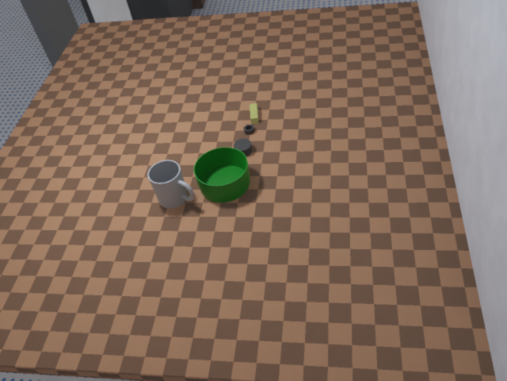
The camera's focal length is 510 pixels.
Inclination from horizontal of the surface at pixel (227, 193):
87 deg
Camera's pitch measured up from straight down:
43 deg
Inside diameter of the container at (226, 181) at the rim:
12.2 cm
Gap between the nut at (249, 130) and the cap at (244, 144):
3.8 cm
